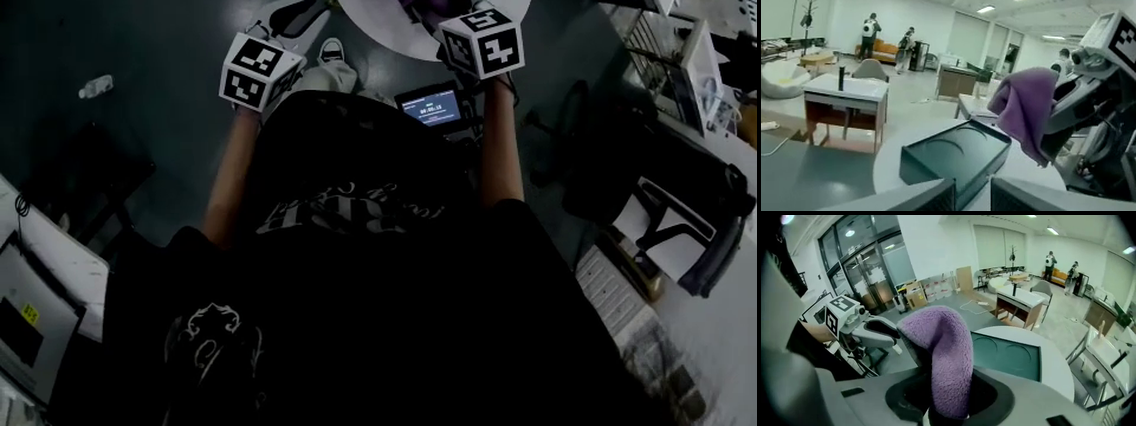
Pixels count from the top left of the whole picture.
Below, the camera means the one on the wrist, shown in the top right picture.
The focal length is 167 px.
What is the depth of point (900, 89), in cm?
348.4
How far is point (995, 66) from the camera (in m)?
5.129
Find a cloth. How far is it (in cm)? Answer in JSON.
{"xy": [1024, 107], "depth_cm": 20.2}
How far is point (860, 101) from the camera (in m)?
1.044
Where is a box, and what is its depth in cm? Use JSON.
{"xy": [952, 163], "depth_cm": 30.3}
